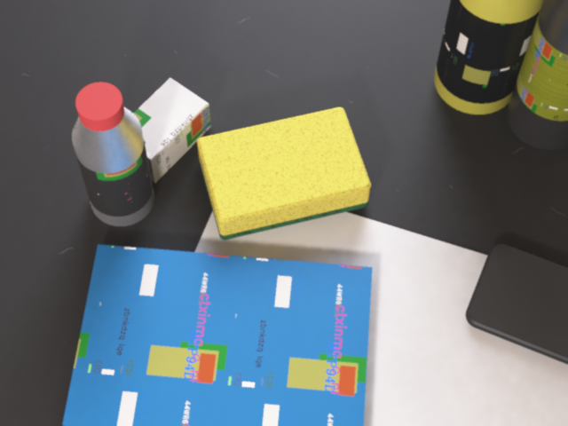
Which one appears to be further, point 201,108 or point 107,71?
point 107,71

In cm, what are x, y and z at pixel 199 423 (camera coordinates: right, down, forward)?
(-5.6, 13.9, 70.9)

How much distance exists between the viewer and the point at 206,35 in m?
0.884

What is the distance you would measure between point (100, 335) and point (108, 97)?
0.539 feet

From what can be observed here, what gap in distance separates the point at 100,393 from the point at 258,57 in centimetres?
30.9

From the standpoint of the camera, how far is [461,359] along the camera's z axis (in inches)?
29.37

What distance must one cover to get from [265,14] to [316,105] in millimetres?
100

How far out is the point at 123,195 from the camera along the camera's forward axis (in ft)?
2.490

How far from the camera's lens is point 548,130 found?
2.659 ft

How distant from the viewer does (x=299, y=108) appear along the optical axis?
84.9cm

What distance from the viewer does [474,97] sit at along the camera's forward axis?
829 mm

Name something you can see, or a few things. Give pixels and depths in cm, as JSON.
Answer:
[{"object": "box", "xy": [171, 125], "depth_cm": 80.1}]

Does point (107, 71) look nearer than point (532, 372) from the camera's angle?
No

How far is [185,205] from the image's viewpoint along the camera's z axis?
2.643ft

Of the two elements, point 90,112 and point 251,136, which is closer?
point 90,112

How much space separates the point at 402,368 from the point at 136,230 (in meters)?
0.219

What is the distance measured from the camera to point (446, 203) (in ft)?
2.653

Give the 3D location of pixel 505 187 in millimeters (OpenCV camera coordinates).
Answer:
(168, -19, 816)
